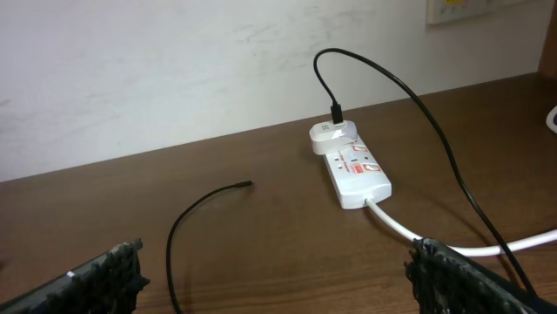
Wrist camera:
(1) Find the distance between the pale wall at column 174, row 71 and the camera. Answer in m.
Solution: About 0.557 m
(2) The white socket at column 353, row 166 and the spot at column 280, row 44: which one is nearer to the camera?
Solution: The white socket at column 353, row 166
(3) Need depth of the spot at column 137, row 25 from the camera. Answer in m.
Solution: About 0.515 m
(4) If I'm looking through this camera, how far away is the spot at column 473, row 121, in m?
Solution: About 0.464 m
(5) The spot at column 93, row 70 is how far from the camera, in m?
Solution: About 0.550 m
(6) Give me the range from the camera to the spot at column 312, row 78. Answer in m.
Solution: About 0.575 m
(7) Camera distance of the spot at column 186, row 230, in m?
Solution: About 0.375 m
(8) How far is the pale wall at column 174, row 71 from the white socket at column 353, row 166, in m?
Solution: About 0.397 m
